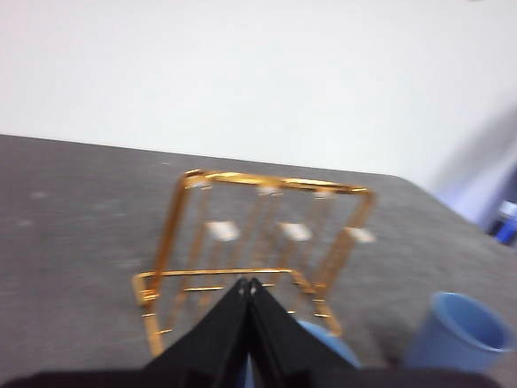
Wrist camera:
Prompt: What side-to-side motion aligns the claw with the rack @ column 276, row 183 (millimeters)? Digits only. Count left as positive.
Response: -28

Prompt: How far forward along the gripper's axis does the rack @ column 276, row 183 sit relative to the gripper's fingertips (millimeters)? Digits only.
Response: 255

